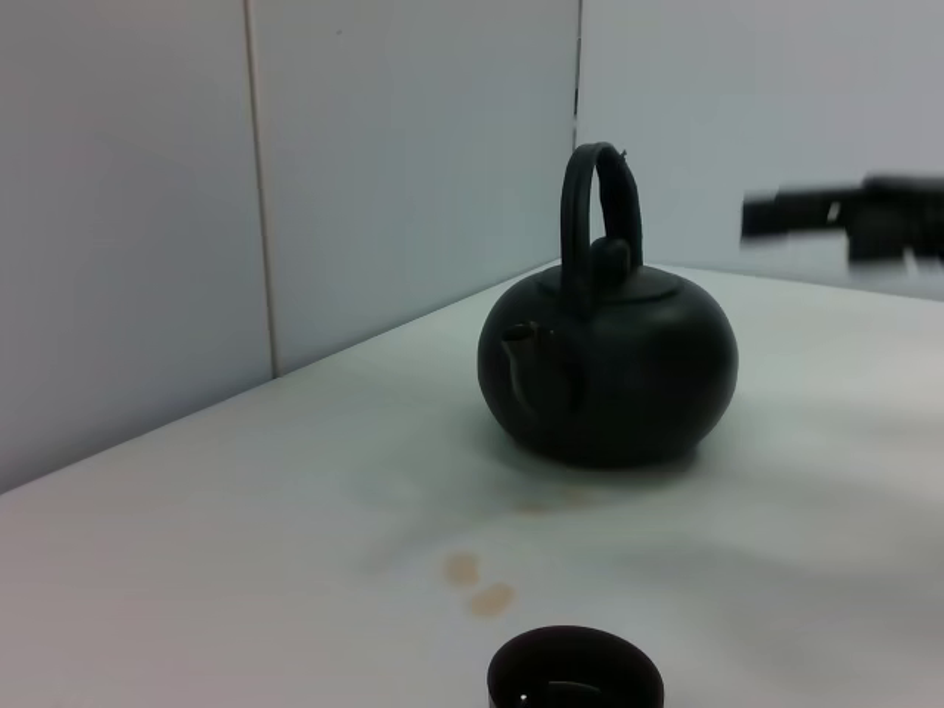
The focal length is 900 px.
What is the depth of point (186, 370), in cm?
52.4
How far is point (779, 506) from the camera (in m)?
0.415
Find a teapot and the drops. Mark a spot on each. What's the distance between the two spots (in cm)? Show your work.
Teapot: at (608, 362), depth ≈ 39.8 cm
Drops: at (487, 598), depth ≈ 35.0 cm
Offset in the image plane ≈ 10.7 cm
Depth offset = 39.8 − 35.0 = 4.8 cm
Total distance = √(offset in the image plane² + depth offset²) = √(10.7² + 4.8²) = 11.7 cm
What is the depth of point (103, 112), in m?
0.448
